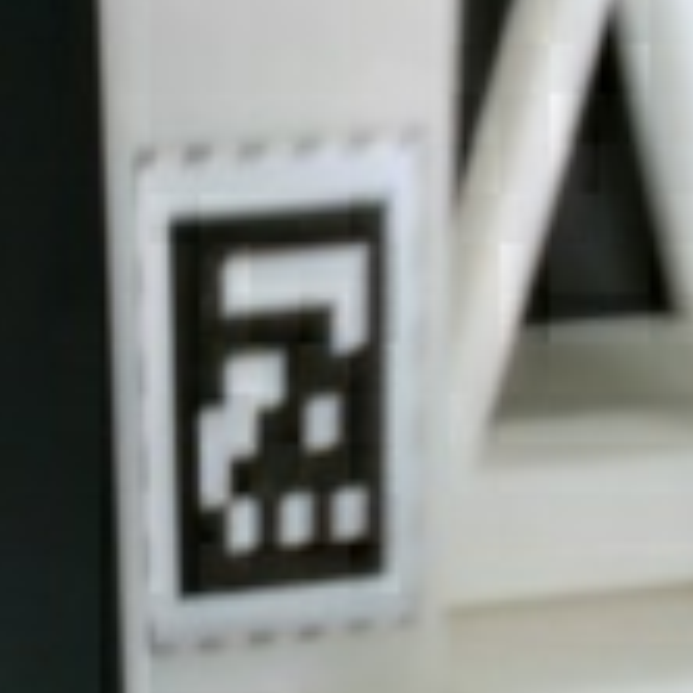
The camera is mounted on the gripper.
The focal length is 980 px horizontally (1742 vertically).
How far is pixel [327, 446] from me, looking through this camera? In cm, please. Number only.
9.1
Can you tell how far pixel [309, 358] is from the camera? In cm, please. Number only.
9.0
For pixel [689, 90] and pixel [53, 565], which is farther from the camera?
pixel [53, 565]
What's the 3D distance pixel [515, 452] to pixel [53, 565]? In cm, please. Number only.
11.5
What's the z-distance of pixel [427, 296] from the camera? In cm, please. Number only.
9.1
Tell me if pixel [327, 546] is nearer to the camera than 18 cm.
Yes.
